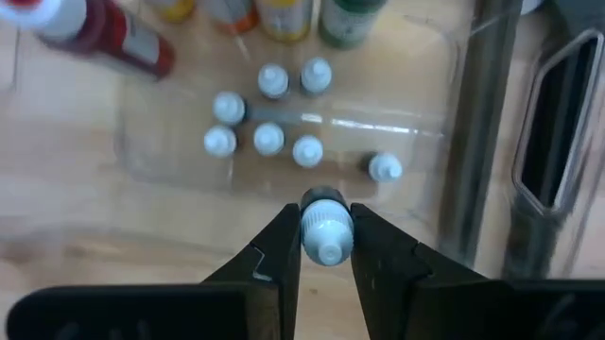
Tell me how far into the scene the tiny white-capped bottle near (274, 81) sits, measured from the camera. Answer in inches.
The camera is separated from the tiny white-capped bottle near (274, 81) by 7 inches.
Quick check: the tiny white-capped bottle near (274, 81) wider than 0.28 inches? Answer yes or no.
yes
